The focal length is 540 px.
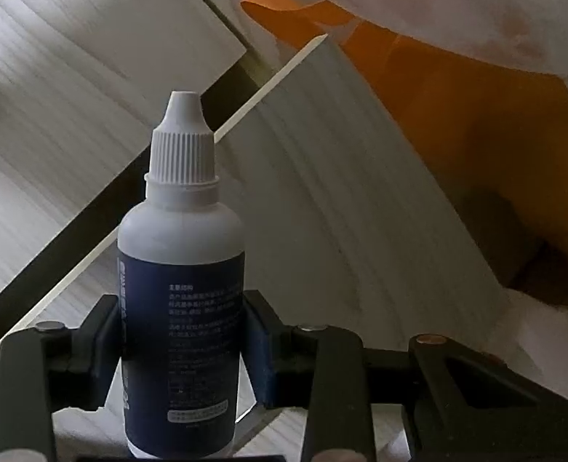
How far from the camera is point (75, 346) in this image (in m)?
0.10

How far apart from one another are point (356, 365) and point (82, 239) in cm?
28.6

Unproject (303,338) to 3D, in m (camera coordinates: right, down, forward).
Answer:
(0.004, 0.021, 0.101)

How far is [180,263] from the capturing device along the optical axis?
0.11 metres

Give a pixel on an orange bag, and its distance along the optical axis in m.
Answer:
(463, 130), 0.329 m

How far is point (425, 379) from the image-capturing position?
81mm

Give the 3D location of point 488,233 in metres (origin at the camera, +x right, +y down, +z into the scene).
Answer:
(0.186, 0.005, 0.460)

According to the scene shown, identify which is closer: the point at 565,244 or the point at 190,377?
the point at 190,377

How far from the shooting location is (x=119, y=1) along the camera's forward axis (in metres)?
0.30

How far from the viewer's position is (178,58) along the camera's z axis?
0.32 m

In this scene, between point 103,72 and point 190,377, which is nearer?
point 190,377

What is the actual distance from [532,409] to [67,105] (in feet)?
1.00

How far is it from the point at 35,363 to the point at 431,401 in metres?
0.06

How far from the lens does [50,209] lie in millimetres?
312

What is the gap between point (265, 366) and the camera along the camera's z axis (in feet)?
0.33

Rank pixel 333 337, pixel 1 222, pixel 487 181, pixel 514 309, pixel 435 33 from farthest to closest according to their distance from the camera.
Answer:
pixel 487 181
pixel 514 309
pixel 1 222
pixel 435 33
pixel 333 337

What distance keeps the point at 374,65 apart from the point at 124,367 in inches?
10.82

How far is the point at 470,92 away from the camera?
28.9 centimetres

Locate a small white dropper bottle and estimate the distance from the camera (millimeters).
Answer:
[181,305], 111 millimeters
